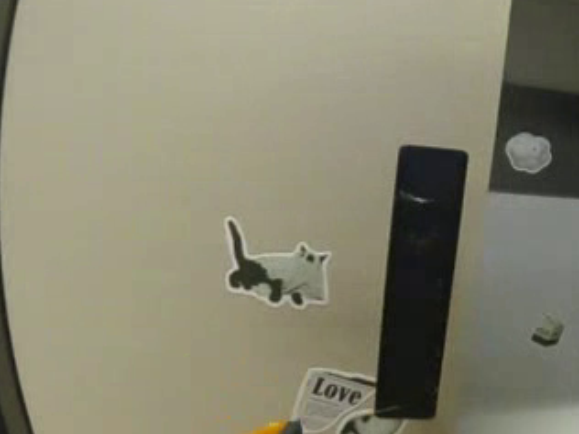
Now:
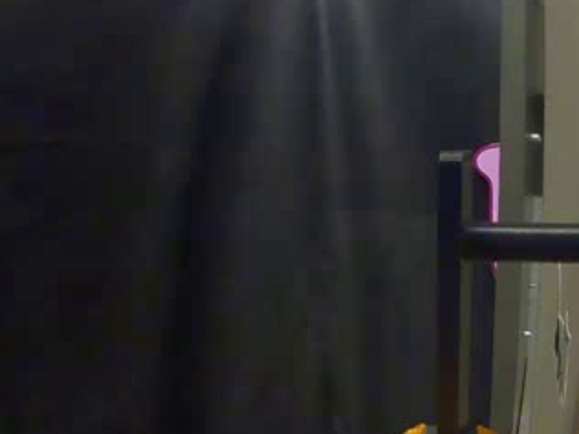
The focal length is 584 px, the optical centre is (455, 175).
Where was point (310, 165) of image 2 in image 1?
hidden
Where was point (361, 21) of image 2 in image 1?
out of view
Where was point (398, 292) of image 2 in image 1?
hidden
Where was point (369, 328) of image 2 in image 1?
hidden
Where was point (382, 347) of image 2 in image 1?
hidden
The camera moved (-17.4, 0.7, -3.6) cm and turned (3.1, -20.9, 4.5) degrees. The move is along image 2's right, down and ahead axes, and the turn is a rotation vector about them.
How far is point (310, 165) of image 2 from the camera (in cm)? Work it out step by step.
In image 1: hidden, so can't triangulate
Depth by eye: about 98.3 cm
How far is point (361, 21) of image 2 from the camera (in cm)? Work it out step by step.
In image 1: out of view, so can't triangulate
Depth by eye: about 100.3 cm
